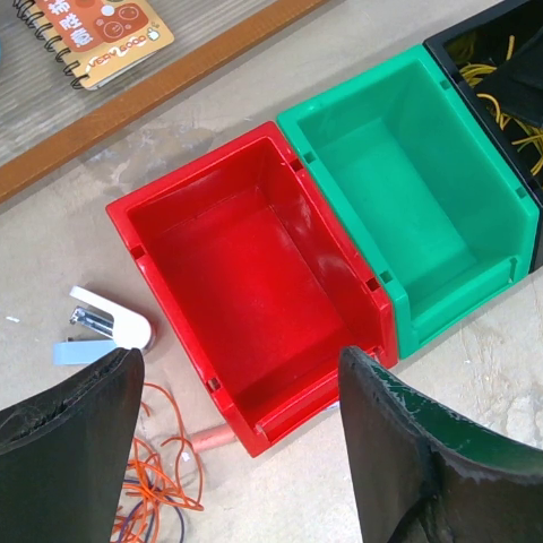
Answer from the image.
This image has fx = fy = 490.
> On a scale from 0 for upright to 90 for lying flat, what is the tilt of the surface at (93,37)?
88°
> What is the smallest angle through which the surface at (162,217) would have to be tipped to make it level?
89°
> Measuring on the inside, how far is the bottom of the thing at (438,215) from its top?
77 mm
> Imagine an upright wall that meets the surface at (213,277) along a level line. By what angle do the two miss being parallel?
90°
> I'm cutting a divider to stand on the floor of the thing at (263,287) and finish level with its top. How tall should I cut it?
77 mm
